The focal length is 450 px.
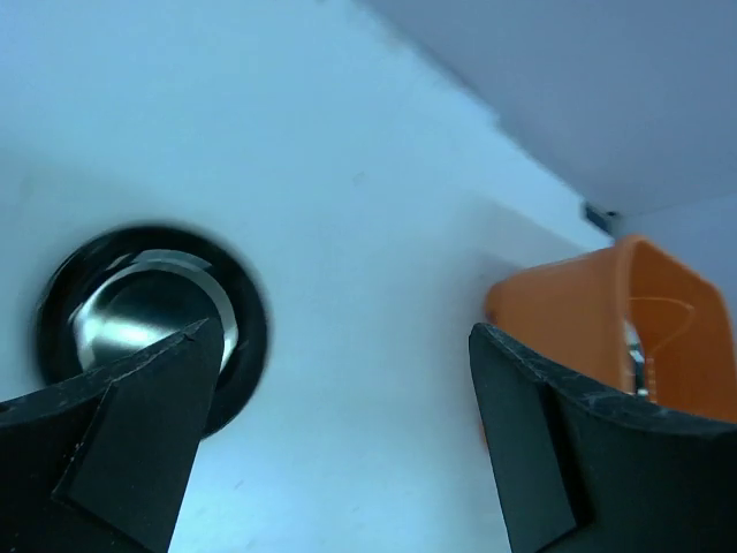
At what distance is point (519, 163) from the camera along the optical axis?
2.303 ft

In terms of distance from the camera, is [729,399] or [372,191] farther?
[729,399]

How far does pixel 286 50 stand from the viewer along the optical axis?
0.447 m

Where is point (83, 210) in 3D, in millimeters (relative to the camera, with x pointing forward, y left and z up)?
(308, 190, 49)

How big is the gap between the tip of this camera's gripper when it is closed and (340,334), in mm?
279

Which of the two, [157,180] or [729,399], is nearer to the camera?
[157,180]

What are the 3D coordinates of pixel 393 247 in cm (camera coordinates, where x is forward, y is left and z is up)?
(49.1, -3.6, 3.7)

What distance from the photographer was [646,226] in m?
0.834

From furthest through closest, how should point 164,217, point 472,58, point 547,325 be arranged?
point 472,58, point 547,325, point 164,217

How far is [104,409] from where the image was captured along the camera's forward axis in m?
0.084

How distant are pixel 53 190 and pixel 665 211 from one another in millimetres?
922

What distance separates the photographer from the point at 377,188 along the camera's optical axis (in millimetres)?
491

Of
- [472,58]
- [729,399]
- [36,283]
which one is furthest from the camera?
[729,399]

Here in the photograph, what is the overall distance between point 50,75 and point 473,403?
0.503 meters

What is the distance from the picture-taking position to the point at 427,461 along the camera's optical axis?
46.9 cm

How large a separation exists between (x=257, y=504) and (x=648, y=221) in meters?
0.833

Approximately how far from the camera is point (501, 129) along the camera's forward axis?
0.671 meters

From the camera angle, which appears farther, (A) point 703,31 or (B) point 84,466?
(A) point 703,31

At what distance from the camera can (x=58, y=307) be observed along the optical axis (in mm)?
282

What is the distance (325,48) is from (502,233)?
33.5 cm

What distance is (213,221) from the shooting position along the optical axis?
367 millimetres

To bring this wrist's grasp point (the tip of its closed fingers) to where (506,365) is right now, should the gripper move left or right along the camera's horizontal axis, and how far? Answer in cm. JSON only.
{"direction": "right", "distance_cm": 4.1}

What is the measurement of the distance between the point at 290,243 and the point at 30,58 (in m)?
0.226

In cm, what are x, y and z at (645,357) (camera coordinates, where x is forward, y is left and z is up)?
(70.1, -44.8, -12.0)

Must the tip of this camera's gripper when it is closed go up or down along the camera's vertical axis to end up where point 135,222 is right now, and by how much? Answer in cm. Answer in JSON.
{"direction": "up", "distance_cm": 5.9}

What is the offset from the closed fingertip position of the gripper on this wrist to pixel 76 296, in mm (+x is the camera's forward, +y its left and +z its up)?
(140, 177, 7)

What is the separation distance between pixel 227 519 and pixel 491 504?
0.323 meters
